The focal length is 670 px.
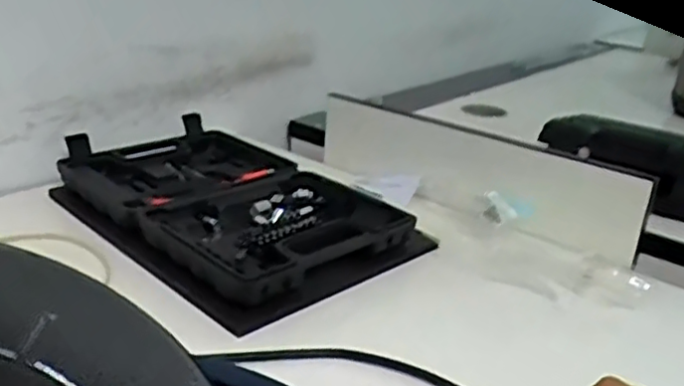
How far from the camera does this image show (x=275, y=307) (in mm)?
526

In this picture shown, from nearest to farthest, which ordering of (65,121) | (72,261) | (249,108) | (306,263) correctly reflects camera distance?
(306,263), (72,261), (65,121), (249,108)

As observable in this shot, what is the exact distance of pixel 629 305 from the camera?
592mm

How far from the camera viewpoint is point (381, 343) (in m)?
0.702

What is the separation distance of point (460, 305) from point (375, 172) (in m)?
0.255

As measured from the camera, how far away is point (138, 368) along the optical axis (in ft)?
0.915

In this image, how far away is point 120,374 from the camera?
0.272m

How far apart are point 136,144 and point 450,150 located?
38.6 centimetres

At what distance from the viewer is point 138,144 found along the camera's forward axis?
835 mm

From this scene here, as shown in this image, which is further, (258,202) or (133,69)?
(133,69)

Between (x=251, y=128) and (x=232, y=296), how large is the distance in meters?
0.612

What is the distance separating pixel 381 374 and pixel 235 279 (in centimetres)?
13.4

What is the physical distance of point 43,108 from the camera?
2.399 feet

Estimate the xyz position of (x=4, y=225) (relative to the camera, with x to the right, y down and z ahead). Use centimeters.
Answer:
(-34.9, 3.3, 69.3)

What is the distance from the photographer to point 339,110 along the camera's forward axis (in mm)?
863

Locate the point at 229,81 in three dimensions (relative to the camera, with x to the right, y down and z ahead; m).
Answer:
(-0.160, -0.159, 0.951)

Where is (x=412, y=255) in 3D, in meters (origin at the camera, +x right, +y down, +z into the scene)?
(0.069, 0.061, 0.662)

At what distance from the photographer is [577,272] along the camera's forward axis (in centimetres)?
61.7

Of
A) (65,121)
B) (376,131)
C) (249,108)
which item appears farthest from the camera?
(249,108)

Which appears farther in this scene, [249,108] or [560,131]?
[249,108]

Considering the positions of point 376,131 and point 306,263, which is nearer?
point 306,263

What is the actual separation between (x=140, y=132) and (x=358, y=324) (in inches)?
14.52

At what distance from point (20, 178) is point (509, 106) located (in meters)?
0.808
